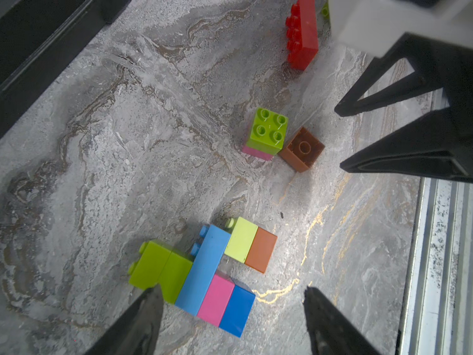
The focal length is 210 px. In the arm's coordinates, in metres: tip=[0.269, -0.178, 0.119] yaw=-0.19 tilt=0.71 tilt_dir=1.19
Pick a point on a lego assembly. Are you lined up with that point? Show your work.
Lego assembly: pixel (207, 274)
Spot straight below the gripper: (218, 270)
Offset right in the image ≈ -0.010 m
Offset up in the image ≈ -0.003 m
Image right, in the arm's axes = (cos(yaw), sin(yaw)) = (cos(-0.19), sin(-0.19)) = (0.982, -0.189)
Image up, in the arm's axes = (-sin(yaw), cos(yaw)) = (0.189, 0.982)
Move = offset right × image right + offset up × image up = -0.010 × (0.982, -0.189) + (-0.003) × (0.189, 0.982) = (-0.010, -0.001) m
Goal = tip + move = (0.269, -0.178) + (-0.010, -0.001) = (0.259, -0.179) m
Length of the move = √((-0.010)² + (-0.001)²) = 0.010 m
Lined up (within 0.02 m)? 0.010 < 0.02, so yes
